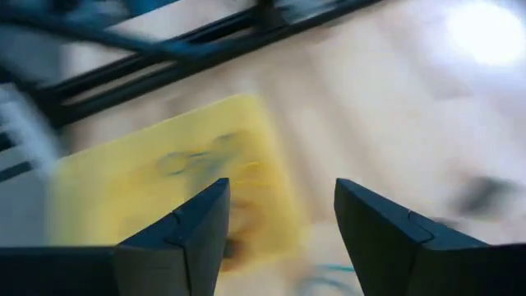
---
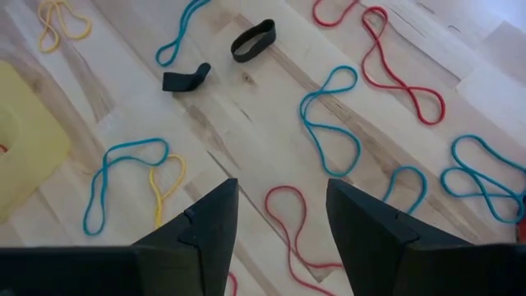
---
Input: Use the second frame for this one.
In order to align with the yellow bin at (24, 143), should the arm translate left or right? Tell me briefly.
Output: Left, as far as I can tell.
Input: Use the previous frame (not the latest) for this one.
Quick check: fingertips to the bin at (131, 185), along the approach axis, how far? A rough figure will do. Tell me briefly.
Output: 230 millimeters more.
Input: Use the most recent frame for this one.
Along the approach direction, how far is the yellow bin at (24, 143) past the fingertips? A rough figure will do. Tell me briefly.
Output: Approx. 149 millimeters.
